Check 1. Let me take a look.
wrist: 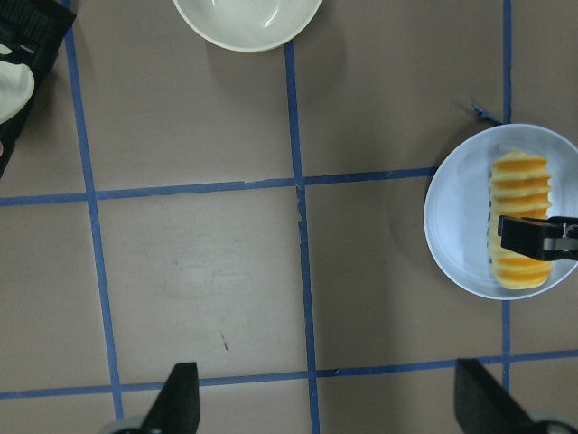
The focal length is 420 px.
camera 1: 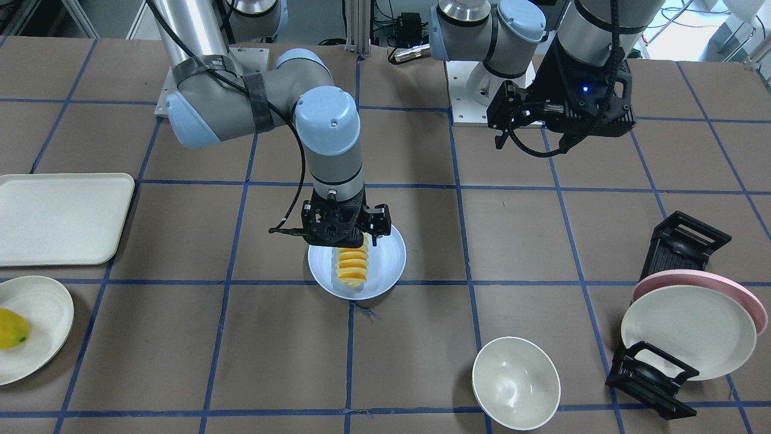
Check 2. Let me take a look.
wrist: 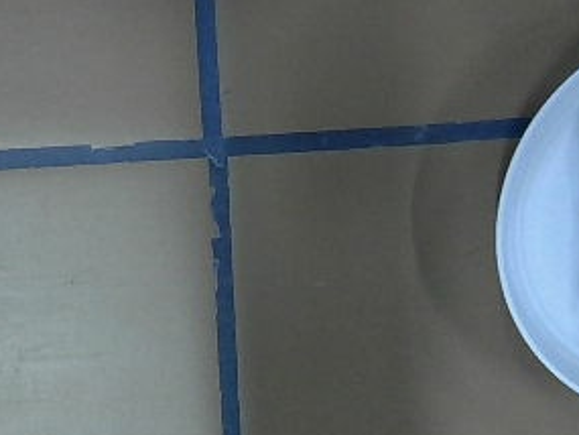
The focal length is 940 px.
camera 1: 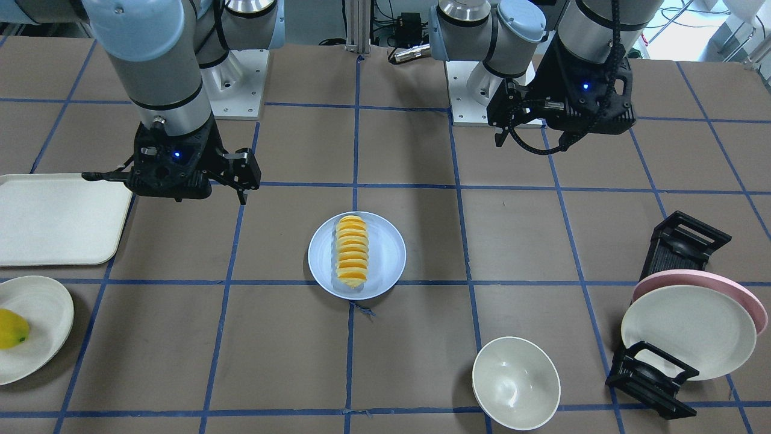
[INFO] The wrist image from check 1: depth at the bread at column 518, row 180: 0.445 metres
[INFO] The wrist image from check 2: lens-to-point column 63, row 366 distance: 0.484 metres
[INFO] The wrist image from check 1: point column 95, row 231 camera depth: 0.487 metres
